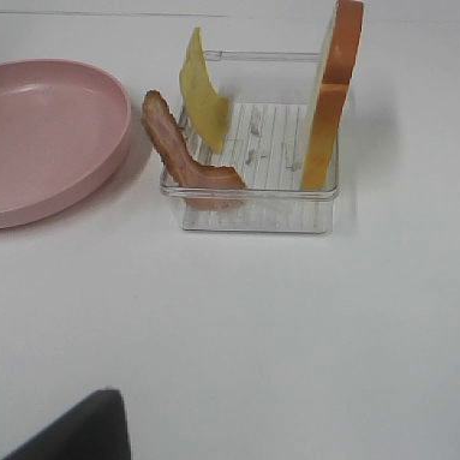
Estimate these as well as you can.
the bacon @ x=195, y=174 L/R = left
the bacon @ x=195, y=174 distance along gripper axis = 35.5 cm
